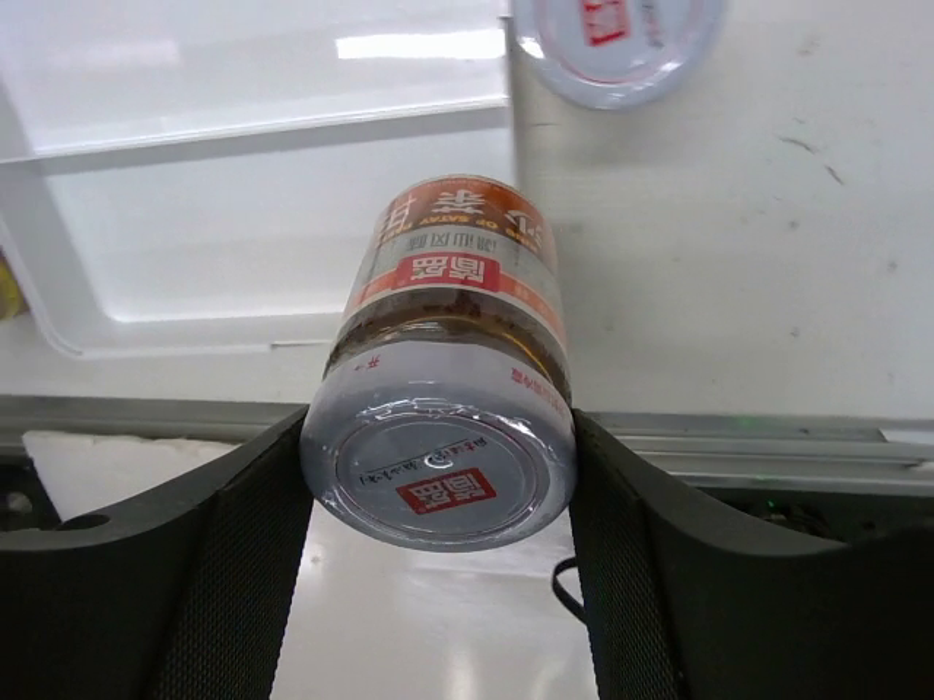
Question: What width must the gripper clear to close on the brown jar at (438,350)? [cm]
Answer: 5.5 cm

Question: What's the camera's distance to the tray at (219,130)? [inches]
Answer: 11.2 in

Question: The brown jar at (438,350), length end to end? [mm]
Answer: 107 mm

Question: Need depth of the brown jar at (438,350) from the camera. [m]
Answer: 0.117 m

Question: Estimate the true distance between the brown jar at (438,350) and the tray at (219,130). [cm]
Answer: 23.5 cm

